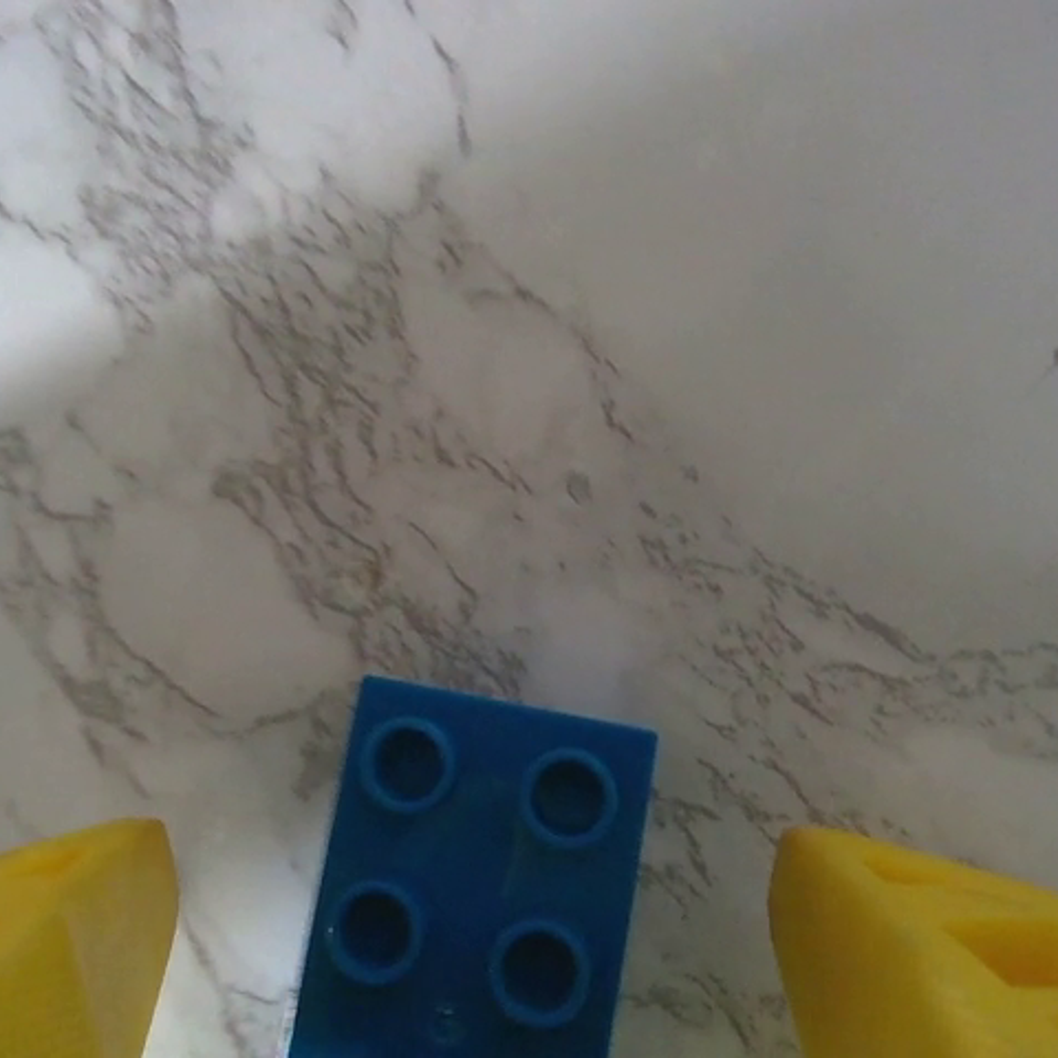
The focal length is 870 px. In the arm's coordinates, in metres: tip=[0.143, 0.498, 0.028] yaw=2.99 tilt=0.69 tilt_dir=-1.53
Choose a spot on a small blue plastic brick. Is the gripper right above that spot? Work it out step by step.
Small blue plastic brick: pixel (472, 915)
Going straight down, the gripper lands at: (474, 871)
Error right in the image ~ 0.001 m
Error up in the image ~ -0.004 m
Image right, in the arm's axes = (cos(yaw), sin(yaw)) = (cos(2.99), sin(2.99)) = (-0.989, 0.151)
Image up, in the arm's axes = (-sin(yaw), cos(yaw)) = (-0.151, -0.989)
Move = error right * image right + error up * image up = 0.001 * (-0.989, 0.151) + (-0.004) * (-0.151, -0.989) = (0.000, 0.004) m
New position = tip + move = (0.143, 0.498) + (0.000, 0.004) = (0.143, 0.502) m
Length of the move = sqrt(0.000**2 + 0.004**2) = 0.004 m
Lined up (within 0.02 m)? 0.004 < 0.02, so yes
